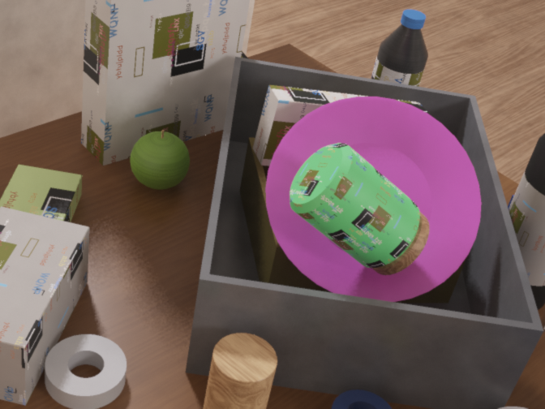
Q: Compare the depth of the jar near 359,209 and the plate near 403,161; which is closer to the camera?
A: jar
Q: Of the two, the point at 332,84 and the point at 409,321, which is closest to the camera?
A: point at 409,321
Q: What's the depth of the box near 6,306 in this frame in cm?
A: 71.9
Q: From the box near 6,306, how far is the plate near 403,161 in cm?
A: 41.2
